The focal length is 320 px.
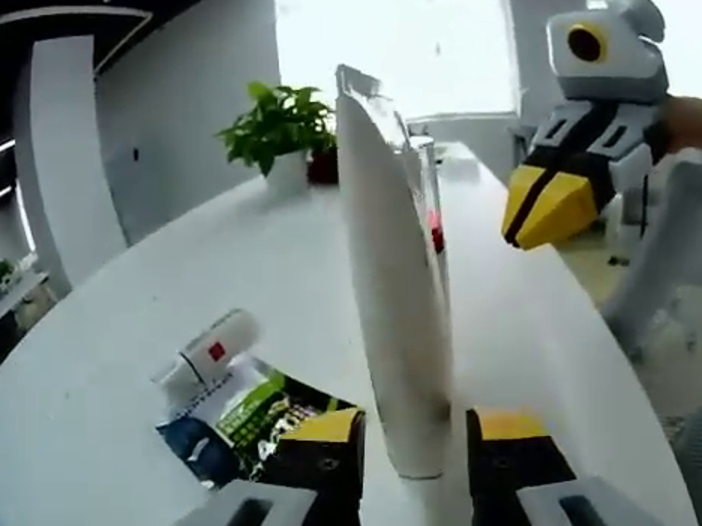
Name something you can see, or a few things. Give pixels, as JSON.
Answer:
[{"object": "white table", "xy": [105, 357]}]

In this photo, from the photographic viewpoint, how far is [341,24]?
187.9 centimetres

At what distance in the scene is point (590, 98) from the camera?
144 mm

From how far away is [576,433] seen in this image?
0.14 m

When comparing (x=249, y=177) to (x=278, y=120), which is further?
(x=249, y=177)

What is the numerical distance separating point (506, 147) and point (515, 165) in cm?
15.1

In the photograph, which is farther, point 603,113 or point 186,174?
point 186,174

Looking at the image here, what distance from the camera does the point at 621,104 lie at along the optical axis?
12.5 cm

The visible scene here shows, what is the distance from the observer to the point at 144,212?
2.68m

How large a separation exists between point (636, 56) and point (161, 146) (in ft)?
10.36

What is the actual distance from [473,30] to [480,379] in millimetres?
2444

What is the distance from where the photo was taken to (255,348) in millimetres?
295

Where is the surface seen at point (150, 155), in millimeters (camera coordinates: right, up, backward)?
(-1937, 1009, -2445)

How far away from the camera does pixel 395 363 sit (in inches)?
3.48

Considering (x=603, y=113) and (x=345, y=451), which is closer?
(x=345, y=451)

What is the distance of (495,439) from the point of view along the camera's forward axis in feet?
0.25

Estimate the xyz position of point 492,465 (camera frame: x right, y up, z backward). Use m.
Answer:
(0.034, -0.052, -0.064)

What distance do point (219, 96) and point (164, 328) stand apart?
2470mm
